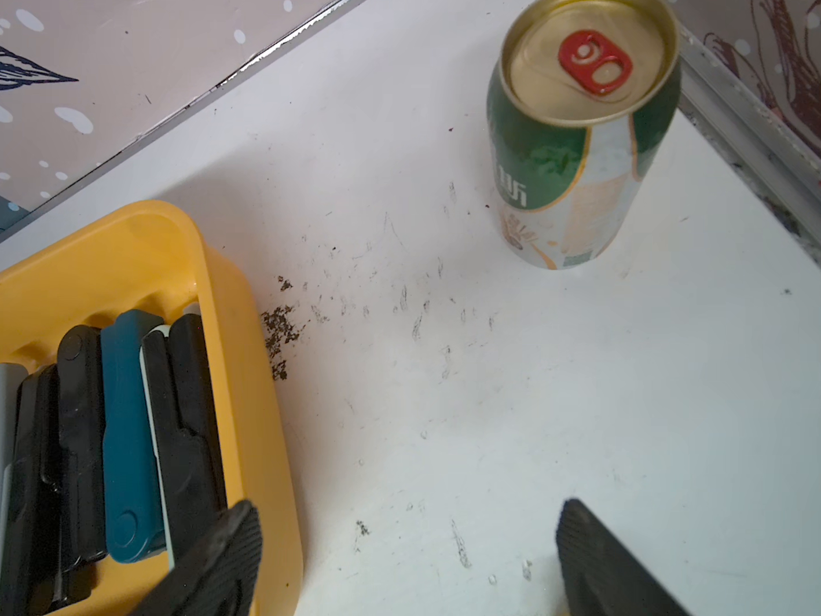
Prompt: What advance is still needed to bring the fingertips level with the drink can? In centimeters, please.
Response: 7.0 centimeters

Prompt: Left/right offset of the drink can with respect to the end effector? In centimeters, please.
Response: 5.2 centimeters right

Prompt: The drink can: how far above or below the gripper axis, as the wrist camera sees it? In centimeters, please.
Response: 7.5 centimeters up

